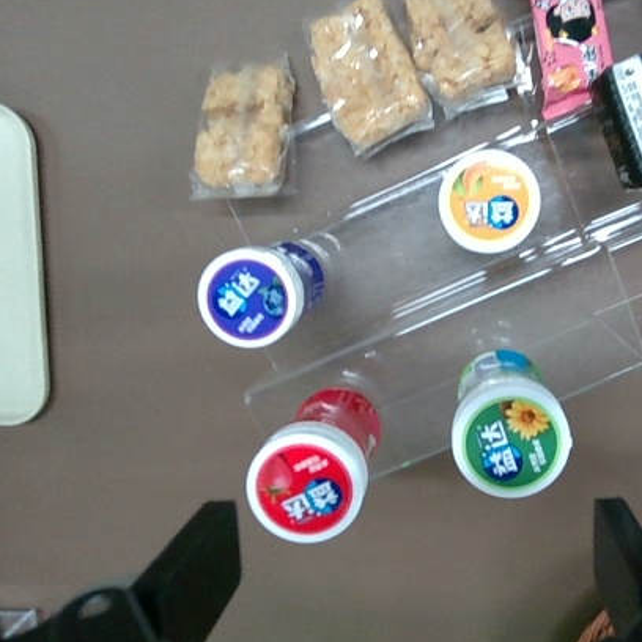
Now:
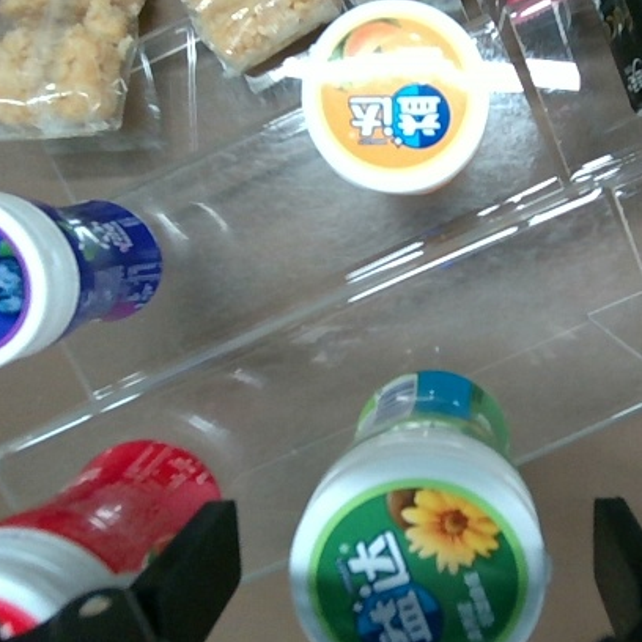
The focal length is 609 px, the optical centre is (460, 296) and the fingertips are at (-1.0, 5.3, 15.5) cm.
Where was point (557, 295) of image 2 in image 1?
[574, 306]
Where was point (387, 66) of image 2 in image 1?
[486, 186]
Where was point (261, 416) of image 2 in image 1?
[400, 375]
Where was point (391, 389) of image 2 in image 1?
[480, 360]
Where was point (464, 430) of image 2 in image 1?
[528, 377]
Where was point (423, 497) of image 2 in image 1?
[515, 404]
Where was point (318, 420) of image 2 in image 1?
[433, 378]
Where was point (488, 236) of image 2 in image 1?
[534, 273]
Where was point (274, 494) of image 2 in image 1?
[407, 419]
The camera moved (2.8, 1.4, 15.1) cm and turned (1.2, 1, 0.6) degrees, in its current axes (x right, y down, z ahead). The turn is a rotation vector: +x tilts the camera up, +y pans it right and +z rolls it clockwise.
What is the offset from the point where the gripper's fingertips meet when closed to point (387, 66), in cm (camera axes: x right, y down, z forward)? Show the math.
Same point in image 1: (486, 186)
Lens distortion: small
Without the rotation = (486, 186) rotated by (-1.2, -1, -0.6) degrees = (474, 199)
Disparity in y = 199 - 66 = 133 px
Pixels from centre = 199 - 296 = -97 px
Depth = (focal length · move down - pixels from centre · move ahead) / disparity = (609 · 1.4 - (-97) · 15.1) / 133 = (852.6 - (-1464.7)) / 133 = 2317.3 / 133 = 17.4 cm
Right of the camera = (x - centre x) · depth / focal length = (387 - 460) · 17.4 / 609 = -2.1 cm
Down from the camera = (y - centre y) · depth / focal length = (66 - 296) · 17.4 / 609 = -6.6 cm
From the fingertips = (right, down, depth) - fingertips = (-2.1, -6.6, 17.4) - (-1.0, 5.3, 15.5) = (-1.1, -11.9, 1.9) cm
Would the fingertips close on that exact spot? no
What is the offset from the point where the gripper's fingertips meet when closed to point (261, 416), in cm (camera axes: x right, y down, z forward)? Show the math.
Same point in image 1: (400, 375)
Lens distortion: small
Without the rotation = (400, 375) rotated by (-1.2, -1, -0.6) degrees = (390, 389)
Disparity in x = 390 - 261 = 129 px
Pixels from centre = 390 - 460 = -70 px
Depth = (focal length · move right - pixels from centre · move ahead) / disparity = (609 · 2.8 - (-70) · 15.1) / 129 = (1705.2 - (-1057)) / 129 = 2762.2 / 129 = 21.4 cm
Right of the camera = (x - centre x) · depth / focal length = (261 - 460) · 21.4 / 609 = -7.0 cm
Down from the camera = (y - centre y) · depth / focal length = (416 - 296) · 21.4 / 609 = 4.2 cm
From the fingertips = (right, down, depth) - fingertips = (-7.0, 4.2, 21.4) - (-1.0, 5.3, 15.5) = (-6.0, -1.1, 5.9) cm
Would the fingertips close on that exact spot? no
